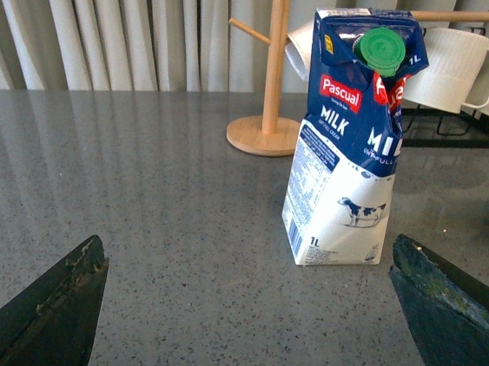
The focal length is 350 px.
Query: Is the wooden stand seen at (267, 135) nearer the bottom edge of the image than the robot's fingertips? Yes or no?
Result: No.
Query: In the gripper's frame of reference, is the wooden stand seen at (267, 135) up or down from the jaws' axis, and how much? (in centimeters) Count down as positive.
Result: +14.4
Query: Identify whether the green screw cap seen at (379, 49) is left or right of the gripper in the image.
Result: right
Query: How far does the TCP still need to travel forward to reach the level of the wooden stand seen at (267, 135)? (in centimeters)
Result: 38.4
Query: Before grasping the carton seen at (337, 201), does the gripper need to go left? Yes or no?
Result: No.
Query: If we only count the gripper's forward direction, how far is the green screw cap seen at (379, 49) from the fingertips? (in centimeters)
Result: 15.4
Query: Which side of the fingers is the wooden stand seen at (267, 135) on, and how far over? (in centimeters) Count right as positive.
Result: +7.5
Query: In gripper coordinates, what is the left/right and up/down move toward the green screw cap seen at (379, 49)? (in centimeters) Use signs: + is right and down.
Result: (+10.1, -2.4)
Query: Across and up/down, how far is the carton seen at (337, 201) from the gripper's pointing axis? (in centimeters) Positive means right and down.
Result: (+8.4, +8.0)
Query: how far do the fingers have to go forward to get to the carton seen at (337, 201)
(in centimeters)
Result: 13.1
